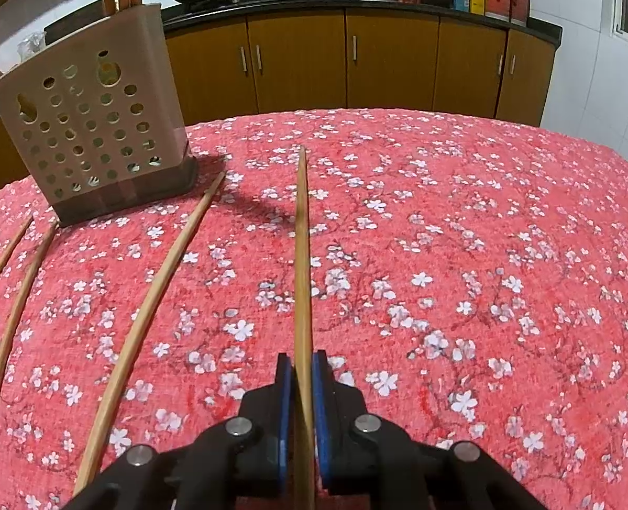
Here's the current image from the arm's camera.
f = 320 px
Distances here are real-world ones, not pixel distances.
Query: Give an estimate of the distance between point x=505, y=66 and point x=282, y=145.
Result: About 159.0 centimetres.
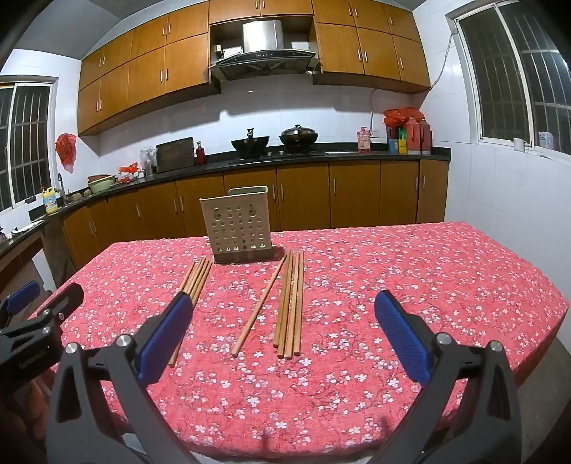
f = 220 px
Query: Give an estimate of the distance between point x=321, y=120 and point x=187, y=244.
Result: About 185.0 centimetres.
